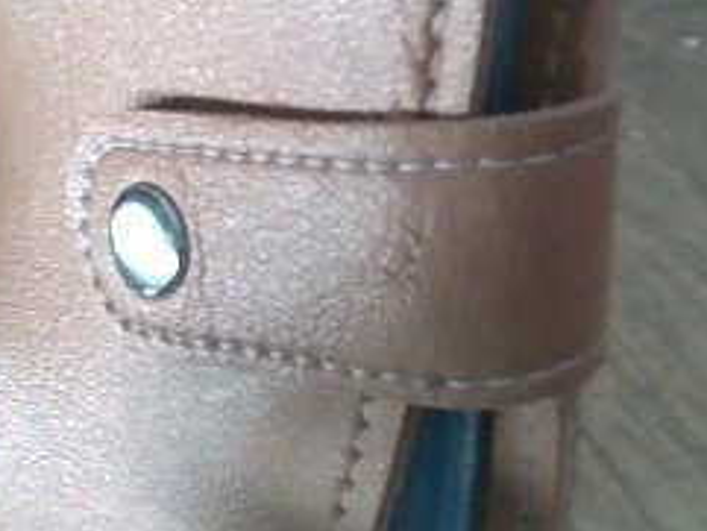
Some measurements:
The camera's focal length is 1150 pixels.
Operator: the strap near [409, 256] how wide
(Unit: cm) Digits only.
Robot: 2.0
